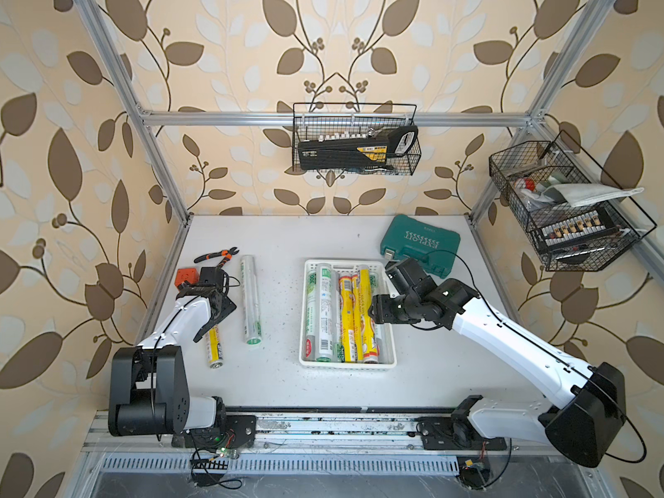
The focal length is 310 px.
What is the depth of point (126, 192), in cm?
90.6
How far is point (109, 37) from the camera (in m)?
0.79
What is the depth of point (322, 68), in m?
0.84
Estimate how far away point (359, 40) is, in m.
0.79
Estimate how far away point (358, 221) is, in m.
1.22
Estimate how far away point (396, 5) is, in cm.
73.0
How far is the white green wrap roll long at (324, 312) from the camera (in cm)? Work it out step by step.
Actual size: about 30.3 cm
Edge pixels: (324, 262), (324, 362)
Apparent size = 362 - 262 = 100 px
Distance = focal length * actual size / apparent size = 310 * 30.3 / 100 = 93.9 cm
